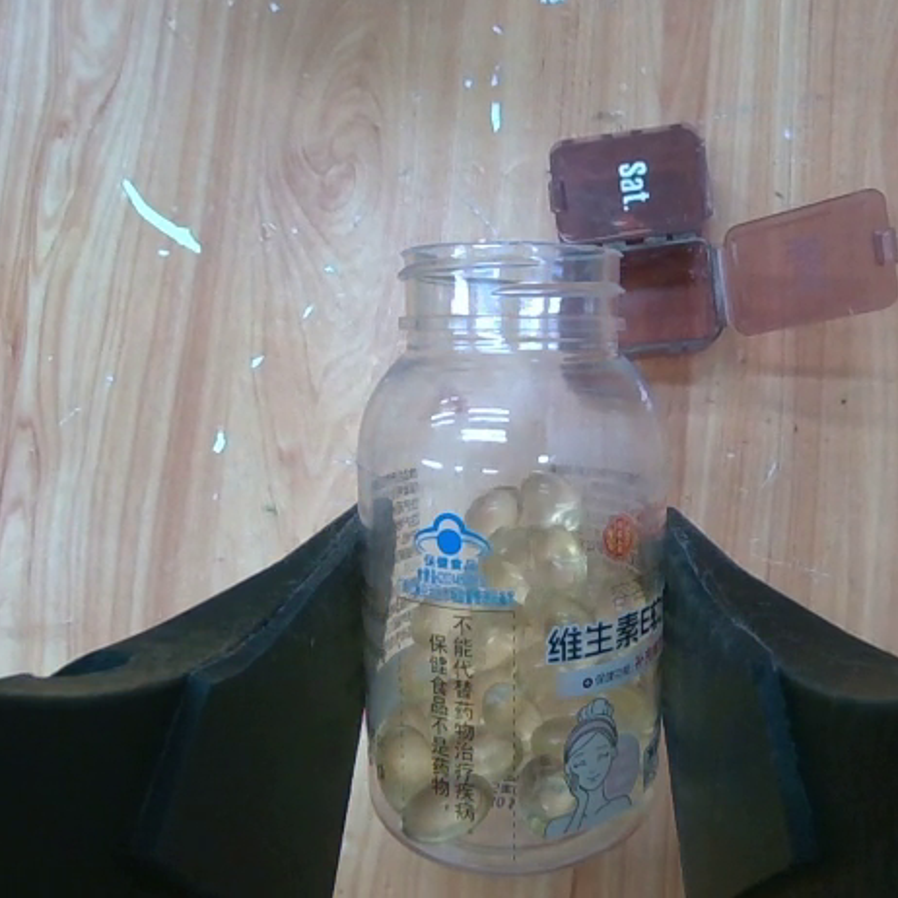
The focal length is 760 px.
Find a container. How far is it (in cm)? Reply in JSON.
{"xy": [510, 451], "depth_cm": 10.5}
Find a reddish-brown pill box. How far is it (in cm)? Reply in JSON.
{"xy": [630, 193], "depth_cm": 19.1}
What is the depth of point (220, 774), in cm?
7.4
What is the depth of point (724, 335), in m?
0.210
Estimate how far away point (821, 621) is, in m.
0.090
